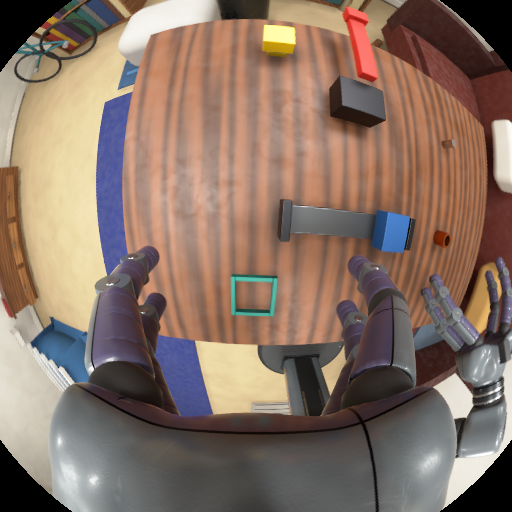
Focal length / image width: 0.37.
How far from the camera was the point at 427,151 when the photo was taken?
0.243 meters

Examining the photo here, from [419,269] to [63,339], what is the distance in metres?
2.914

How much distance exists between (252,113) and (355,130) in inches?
6.95

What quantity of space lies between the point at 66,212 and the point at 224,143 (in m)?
1.769

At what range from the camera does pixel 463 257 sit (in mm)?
322

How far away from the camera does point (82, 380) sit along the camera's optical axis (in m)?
1.117

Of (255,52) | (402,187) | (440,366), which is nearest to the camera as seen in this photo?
(255,52)

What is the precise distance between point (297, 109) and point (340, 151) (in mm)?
99

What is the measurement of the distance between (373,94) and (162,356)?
2.032 metres

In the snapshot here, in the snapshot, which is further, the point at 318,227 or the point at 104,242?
the point at 104,242

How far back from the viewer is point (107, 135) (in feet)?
2.779

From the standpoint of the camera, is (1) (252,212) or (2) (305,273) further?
(2) (305,273)

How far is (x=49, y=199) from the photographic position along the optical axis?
0.963 meters

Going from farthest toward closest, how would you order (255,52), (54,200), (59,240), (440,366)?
(59,240), (54,200), (440,366), (255,52)

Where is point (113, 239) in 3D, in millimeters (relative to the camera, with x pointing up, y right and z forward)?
(118, -1022, 1092)

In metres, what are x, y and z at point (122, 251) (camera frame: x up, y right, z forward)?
(0.032, -0.951, 1.122)

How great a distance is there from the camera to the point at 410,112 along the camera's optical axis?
21.8 centimetres

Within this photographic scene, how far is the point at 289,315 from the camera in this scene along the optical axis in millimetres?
355

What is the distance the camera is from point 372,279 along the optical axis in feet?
0.328

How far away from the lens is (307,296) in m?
0.342

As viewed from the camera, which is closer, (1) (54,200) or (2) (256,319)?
(2) (256,319)

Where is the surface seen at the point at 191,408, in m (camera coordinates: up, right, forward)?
(-1.971, -0.834, 1.798)

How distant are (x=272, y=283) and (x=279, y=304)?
1.96 inches
